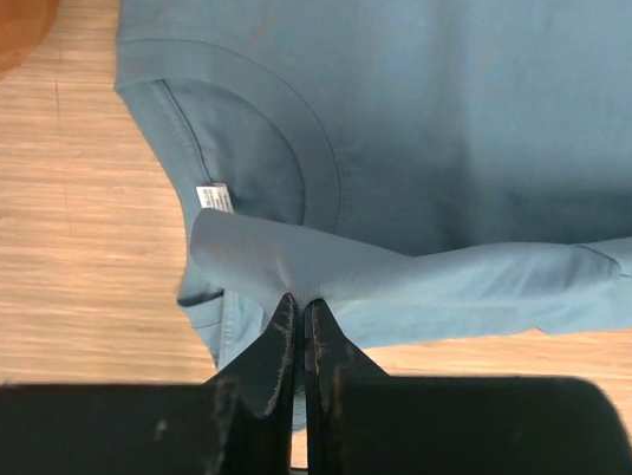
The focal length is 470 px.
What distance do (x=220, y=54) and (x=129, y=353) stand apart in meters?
0.242

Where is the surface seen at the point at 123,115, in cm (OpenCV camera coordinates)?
(-11.6, -7.4, 27.9)

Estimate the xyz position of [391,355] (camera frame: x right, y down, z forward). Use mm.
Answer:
(58, 90, 353)

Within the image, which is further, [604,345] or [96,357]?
[96,357]

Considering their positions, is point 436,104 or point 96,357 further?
point 96,357

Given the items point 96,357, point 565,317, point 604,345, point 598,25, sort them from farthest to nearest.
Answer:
point 96,357
point 604,345
point 565,317
point 598,25

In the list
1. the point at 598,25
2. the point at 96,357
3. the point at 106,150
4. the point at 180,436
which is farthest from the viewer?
the point at 96,357

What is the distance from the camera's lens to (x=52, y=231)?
31.7 centimetres

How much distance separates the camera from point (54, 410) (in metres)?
0.032

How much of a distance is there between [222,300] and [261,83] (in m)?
0.153

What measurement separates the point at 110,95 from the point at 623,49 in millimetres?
289

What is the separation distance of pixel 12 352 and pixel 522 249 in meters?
0.392

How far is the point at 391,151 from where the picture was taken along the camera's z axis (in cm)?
28.2

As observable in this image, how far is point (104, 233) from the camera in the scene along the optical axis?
0.317 m

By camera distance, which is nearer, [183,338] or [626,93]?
[626,93]

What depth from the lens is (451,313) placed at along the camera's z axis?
0.320 meters

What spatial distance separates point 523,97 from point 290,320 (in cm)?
21.8

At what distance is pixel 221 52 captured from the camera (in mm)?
260

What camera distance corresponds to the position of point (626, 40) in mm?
248

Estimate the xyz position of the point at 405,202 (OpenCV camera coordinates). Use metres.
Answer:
(0.057, -0.022, 0.297)

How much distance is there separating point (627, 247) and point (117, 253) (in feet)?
1.101

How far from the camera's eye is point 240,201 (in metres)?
0.301

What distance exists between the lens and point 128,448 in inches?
1.19
